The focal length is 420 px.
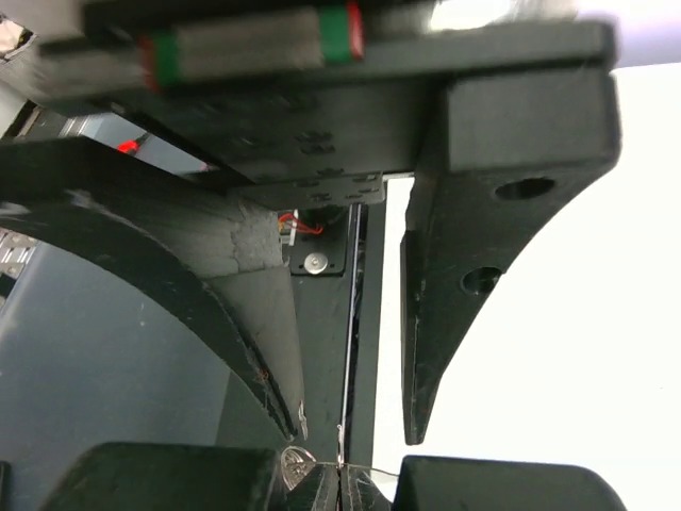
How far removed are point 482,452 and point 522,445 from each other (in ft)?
0.119

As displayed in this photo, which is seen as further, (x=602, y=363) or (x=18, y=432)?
(x=18, y=432)

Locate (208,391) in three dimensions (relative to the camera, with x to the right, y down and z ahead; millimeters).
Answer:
(-144, 152, 461)

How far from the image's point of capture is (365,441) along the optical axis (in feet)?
1.315

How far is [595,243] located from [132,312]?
0.552m

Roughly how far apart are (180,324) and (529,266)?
409 millimetres

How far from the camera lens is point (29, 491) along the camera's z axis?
0.450m

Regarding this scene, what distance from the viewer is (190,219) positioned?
82 millimetres

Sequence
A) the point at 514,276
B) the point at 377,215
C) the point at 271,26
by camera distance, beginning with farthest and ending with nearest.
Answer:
the point at 377,215, the point at 514,276, the point at 271,26

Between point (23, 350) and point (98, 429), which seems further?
point (23, 350)

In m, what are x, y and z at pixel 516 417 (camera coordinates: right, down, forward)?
(0.164, 0.151, 0.384)

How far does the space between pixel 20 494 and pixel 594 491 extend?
0.602 metres

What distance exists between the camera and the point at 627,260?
0.431 metres

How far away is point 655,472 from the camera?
0.343m

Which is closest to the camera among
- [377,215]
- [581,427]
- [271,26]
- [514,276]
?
[271,26]

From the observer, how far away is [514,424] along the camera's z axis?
382 millimetres

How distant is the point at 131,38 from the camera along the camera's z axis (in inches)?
2.10

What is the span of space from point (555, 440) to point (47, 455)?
534 millimetres

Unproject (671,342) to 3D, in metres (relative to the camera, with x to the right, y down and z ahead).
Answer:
(0.311, 0.082, 0.386)

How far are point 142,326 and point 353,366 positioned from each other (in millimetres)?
274

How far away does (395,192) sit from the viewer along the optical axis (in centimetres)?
52.7

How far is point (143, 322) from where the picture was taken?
520 mm

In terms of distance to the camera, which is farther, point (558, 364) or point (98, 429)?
point (98, 429)
